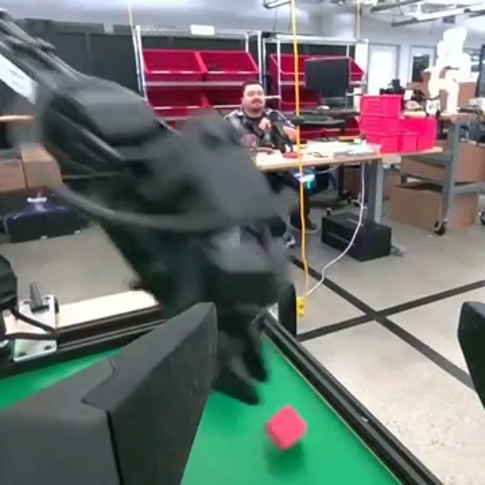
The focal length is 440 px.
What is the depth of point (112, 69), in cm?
414.9
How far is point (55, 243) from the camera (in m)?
3.514
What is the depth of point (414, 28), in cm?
531.7
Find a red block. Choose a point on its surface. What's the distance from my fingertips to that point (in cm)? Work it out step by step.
Where the fingertips would meet: at (338, 318), depth ≈ 10.9 cm
Red block: at (286, 425), depth ≈ 44.5 cm
Ahead = object depth - fingertip depth = 44.5 - 10.9 = 33.6 cm
Right of the fingertips ≈ -2.1 cm
Down from the fingertips ≈ 16.7 cm
Straight-line distance = √(ahead² + right² + down²) = √(33.6² + (-2.1)² + 16.7²) = 37.6 cm
